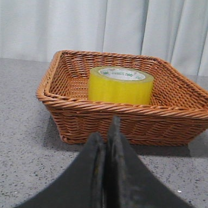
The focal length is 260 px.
Question: how far apart the point at x=0, y=91 and the tape at x=121, y=85
[A] 1.4 inches
[B] 2.6 inches
[C] 4.9 inches
[D] 9.2 inches
Answer: D

Question: Find the distance between the tape at x=121, y=85 and the camera.
[A] 9.3 inches
[B] 16.0 inches
[C] 5.4 inches
[D] 3.1 inches
Answer: B

Question: What is the distance between the camera and the point at x=152, y=202?
[A] 0.3 inches
[B] 2.5 inches
[C] 1.2 inches
[D] 0.6 inches
Answer: B

